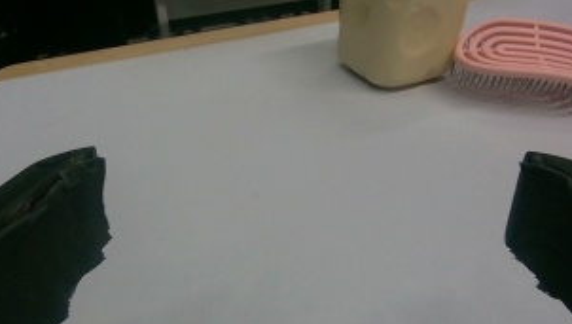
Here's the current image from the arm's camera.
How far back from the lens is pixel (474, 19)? ~49.0 cm
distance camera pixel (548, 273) ~8.2 cm
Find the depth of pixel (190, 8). ~169.1 cm
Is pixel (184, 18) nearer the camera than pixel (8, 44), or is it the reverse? pixel (8, 44)
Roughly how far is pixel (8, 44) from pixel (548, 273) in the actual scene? ~175.0 cm
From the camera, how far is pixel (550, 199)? ~8.0 cm
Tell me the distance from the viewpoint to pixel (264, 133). ~29.3 cm
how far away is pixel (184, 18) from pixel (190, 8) ~4.6 cm
